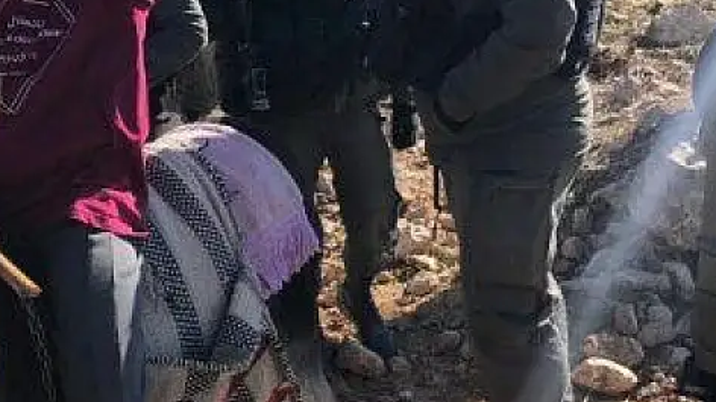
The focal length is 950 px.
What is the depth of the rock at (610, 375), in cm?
485.2
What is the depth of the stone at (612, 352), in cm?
511.7
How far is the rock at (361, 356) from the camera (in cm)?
524.6
